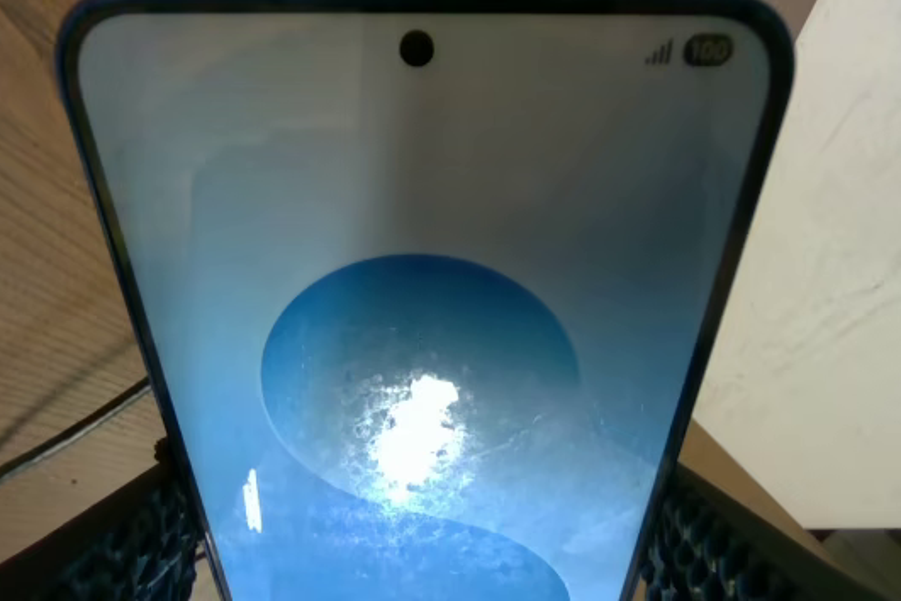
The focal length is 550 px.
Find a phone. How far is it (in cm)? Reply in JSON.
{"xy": [428, 182], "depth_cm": 6.8}
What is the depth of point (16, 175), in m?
0.13
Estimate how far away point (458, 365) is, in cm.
7.9
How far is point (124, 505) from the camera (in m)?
0.08
